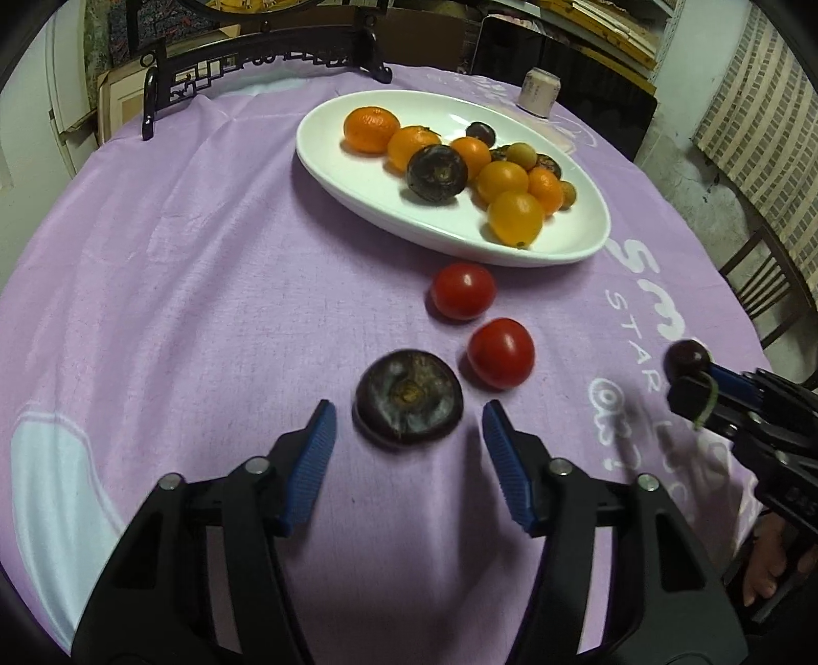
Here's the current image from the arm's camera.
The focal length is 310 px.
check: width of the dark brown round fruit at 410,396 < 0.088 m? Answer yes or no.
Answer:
yes
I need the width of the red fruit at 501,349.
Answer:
about 0.029 m
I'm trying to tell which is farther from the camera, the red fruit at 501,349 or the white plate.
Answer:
the white plate
